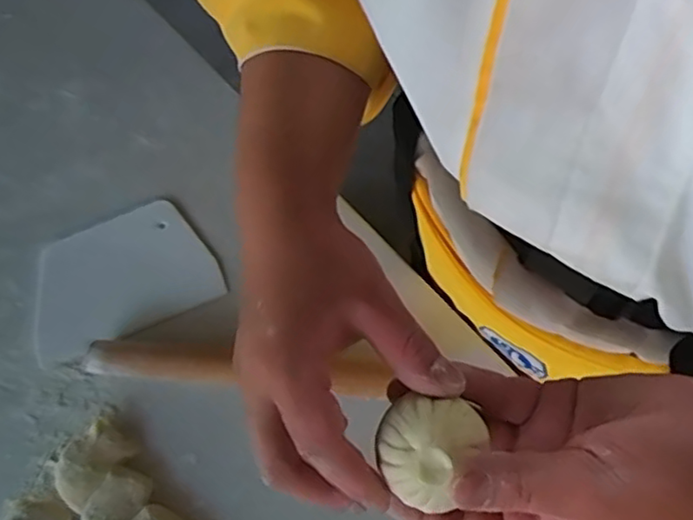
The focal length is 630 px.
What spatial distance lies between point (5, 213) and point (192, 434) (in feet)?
0.865

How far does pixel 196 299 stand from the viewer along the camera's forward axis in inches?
19.93

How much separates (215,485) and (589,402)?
0.282 meters

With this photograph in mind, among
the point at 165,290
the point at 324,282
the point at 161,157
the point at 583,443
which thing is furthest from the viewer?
the point at 161,157

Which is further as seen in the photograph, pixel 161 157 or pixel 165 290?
pixel 161 157

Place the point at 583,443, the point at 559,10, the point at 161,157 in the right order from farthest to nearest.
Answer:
the point at 161,157, the point at 583,443, the point at 559,10

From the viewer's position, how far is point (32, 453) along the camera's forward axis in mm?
476

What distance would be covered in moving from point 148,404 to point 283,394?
266 mm

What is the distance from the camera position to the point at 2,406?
495 millimetres

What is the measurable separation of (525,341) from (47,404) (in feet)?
1.170

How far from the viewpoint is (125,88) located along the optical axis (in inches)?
24.30

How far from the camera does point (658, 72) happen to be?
19.4 cm

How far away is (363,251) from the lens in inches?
10.96

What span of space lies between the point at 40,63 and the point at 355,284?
513mm

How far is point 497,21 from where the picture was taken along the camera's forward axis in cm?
19.8

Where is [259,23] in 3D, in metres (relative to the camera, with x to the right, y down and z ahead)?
(-0.047, -0.128, 0.345)

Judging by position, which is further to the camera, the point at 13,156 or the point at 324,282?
the point at 13,156

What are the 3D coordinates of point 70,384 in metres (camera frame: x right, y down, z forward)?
(-0.208, 0.094, 0.491)

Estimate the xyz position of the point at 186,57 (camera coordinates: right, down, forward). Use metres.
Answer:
(-0.156, -0.198, 0.630)

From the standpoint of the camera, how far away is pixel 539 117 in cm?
21.6

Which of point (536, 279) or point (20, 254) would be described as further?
point (20, 254)

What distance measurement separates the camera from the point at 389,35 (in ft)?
0.786

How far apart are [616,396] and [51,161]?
19.64 inches
